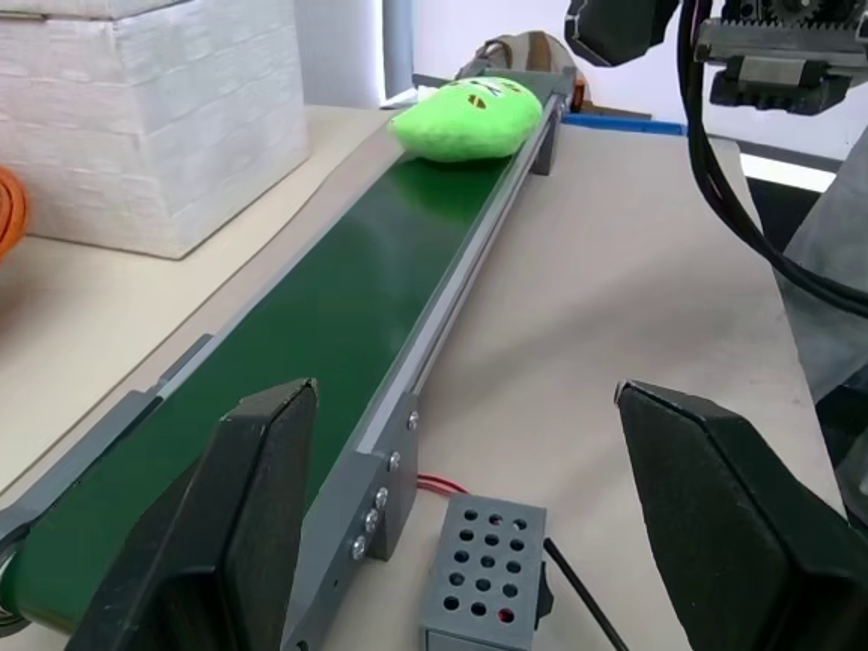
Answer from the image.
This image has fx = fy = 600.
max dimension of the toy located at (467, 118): 11.6 centimeters
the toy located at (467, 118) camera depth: 40.4 centimeters
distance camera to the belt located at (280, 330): 26.9 centimeters
